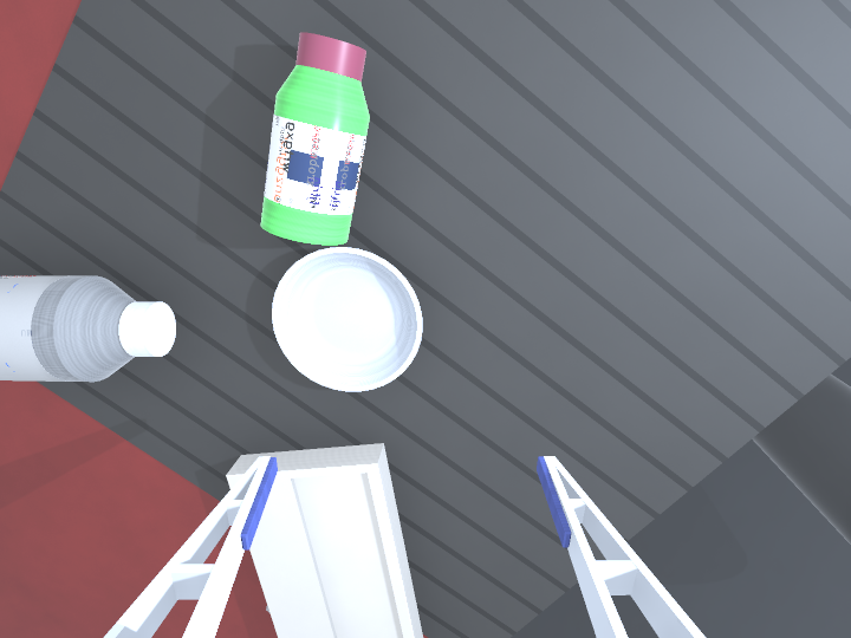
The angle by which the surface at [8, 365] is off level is 22 degrees.
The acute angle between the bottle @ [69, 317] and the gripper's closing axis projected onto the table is 2 degrees.
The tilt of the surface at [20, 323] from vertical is 65 degrees.
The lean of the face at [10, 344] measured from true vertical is 86 degrees.
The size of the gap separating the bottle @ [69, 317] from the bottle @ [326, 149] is 7.5 cm.
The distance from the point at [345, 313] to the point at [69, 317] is 13.7 cm.
